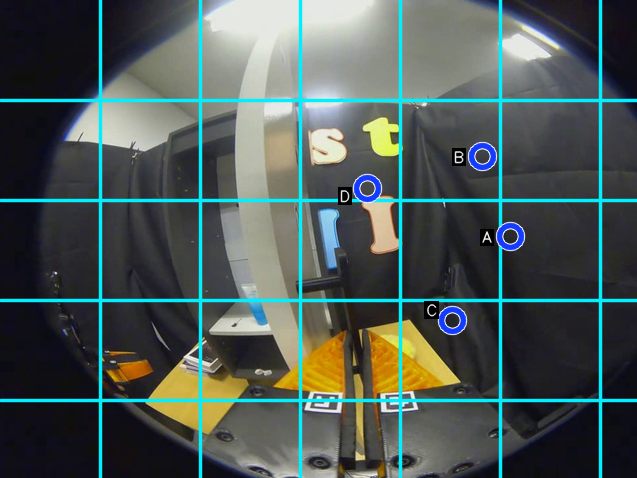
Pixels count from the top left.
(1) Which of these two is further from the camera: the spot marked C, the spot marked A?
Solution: The spot marked C.
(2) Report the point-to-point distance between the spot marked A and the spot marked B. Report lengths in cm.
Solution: 34.7 cm.
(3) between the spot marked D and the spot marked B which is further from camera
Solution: The spot marked D.
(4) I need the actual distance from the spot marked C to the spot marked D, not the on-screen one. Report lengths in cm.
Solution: 82.9 cm.
